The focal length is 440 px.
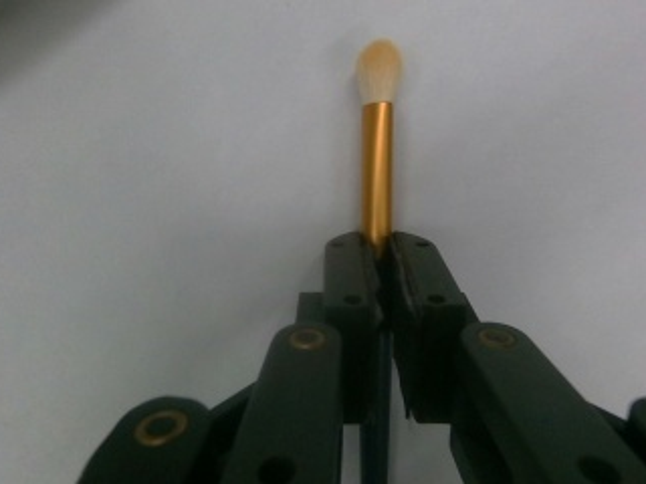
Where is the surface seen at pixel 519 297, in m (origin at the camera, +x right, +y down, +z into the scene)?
(0.053, 0.015, 0.116)

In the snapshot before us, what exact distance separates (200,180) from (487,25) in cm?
8.2

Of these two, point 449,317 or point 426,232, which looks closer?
point 449,317

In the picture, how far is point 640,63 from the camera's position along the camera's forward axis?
0.369 ft

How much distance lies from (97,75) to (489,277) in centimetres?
10.9

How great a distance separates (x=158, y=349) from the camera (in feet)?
0.360

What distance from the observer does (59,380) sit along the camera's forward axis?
0.356ft

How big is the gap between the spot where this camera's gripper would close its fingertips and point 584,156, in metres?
0.064

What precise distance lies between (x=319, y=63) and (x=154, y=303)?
0.071 m

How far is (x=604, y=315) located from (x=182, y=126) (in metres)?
0.122

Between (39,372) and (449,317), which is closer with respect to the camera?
(449,317)

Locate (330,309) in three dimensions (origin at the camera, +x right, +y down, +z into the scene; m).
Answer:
(0.001, 0.011, 0.072)

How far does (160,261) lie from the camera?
0.354 feet

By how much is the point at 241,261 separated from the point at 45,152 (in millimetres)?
52

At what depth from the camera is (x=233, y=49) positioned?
0.344 feet

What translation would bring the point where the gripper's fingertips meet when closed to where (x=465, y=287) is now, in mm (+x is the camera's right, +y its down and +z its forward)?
(24, 5, 1)

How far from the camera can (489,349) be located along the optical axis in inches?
2.62

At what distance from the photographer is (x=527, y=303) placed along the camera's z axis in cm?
11.6

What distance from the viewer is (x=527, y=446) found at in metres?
0.049

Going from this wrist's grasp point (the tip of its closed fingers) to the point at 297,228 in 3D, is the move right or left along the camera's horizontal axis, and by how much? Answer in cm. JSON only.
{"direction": "left", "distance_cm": 1.9}

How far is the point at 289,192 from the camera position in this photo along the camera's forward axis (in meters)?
0.109

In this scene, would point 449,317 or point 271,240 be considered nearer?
point 449,317

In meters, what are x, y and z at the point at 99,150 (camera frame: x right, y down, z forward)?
(-0.053, -0.022, 0.105)

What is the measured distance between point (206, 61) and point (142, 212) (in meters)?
0.039

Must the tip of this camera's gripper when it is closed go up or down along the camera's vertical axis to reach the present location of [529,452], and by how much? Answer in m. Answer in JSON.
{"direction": "down", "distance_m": 0.016}
